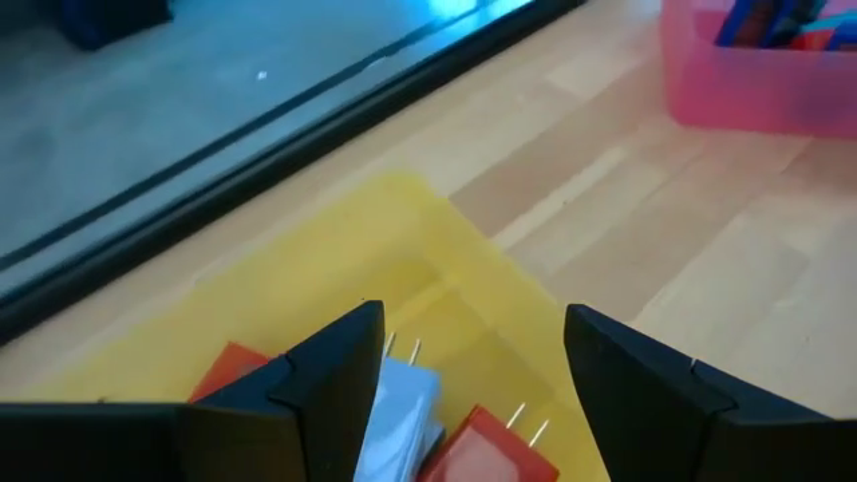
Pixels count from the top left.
the yellow tray seen at (322, 288) offset from the gripper tips along pointing direction: 6 inches
required lateral move for the yellow tray seen at (322, 288): Left
